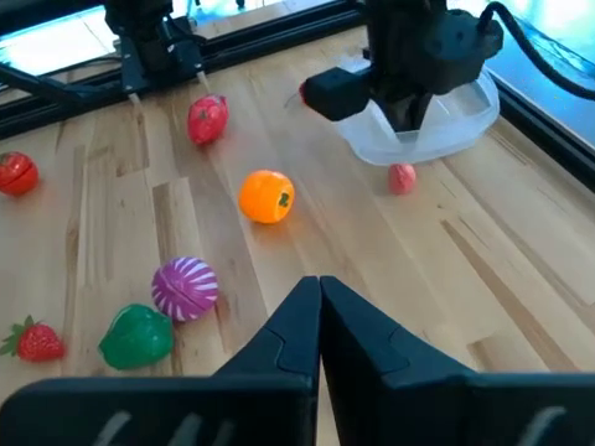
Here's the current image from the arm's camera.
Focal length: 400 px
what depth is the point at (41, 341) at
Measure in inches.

~13.1 inches

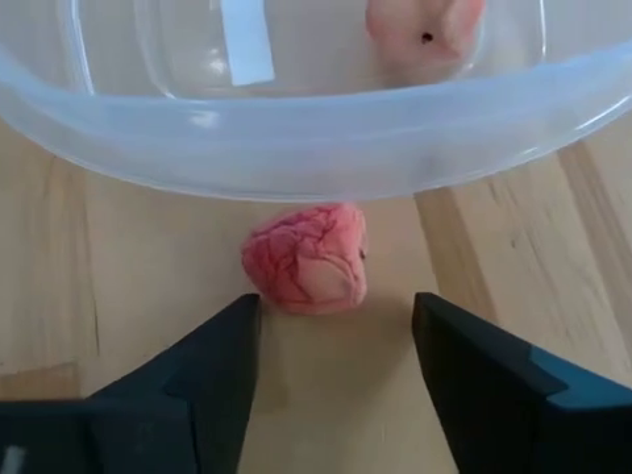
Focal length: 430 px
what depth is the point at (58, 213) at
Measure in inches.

~4.6 inches

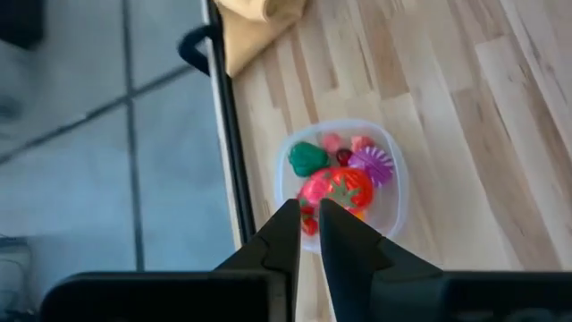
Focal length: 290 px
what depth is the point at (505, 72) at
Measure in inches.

~13.7 inches

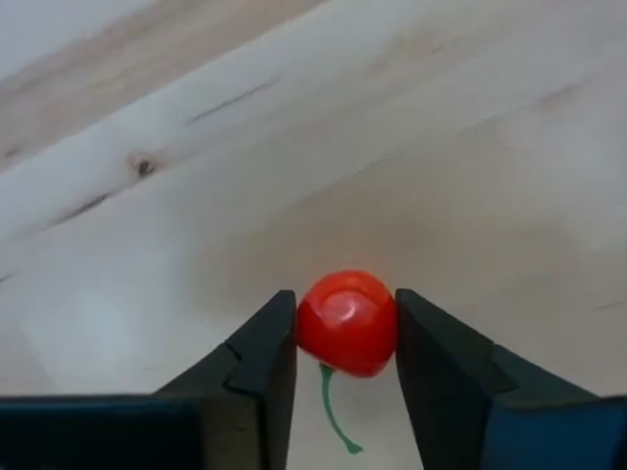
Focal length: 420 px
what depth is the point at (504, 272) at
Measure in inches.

~4.4 inches

